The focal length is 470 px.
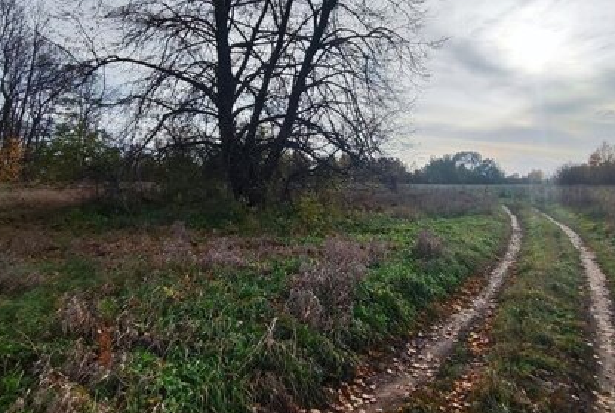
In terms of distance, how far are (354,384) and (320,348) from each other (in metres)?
0.65

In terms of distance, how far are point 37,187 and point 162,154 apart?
11611 millimetres

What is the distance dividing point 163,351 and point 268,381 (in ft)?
4.27

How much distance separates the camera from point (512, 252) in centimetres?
1653

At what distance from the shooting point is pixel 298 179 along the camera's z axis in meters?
17.4

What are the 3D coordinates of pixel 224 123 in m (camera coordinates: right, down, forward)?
(-2.96, -3.01, 16.76)

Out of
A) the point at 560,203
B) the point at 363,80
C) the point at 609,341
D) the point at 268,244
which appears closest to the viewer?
the point at 609,341

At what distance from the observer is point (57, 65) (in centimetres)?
1534

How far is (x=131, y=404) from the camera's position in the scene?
15.3 feet

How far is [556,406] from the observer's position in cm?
552

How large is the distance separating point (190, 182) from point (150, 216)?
210cm

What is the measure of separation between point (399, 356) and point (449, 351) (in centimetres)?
85

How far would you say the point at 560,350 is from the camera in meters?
7.17

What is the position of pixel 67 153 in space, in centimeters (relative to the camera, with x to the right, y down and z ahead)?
(-795, -181, 1585)

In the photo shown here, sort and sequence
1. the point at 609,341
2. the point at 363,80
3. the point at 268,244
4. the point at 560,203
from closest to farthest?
the point at 609,341 < the point at 268,244 < the point at 363,80 < the point at 560,203

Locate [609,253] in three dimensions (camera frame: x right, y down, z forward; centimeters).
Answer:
(1027, 160, 1538)

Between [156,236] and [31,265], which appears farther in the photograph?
[156,236]

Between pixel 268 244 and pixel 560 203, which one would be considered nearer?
pixel 268 244

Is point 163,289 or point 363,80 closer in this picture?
point 163,289

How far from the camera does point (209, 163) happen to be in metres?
17.1

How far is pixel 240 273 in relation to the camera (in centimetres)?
880

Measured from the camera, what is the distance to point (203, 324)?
21.0ft

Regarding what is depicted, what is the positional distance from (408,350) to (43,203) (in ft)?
47.9
